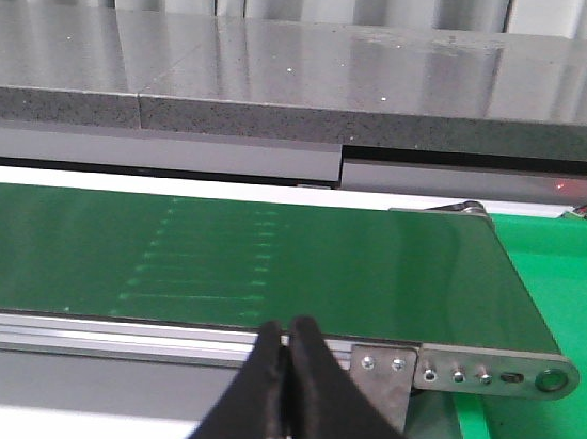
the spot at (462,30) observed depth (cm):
112.1
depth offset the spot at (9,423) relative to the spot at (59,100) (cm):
-25.9
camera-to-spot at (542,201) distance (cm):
60.7
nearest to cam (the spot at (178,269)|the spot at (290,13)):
spot at (178,269)
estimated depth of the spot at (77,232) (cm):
35.6
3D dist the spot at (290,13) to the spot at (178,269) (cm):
93.5
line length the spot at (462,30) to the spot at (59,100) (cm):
86.9
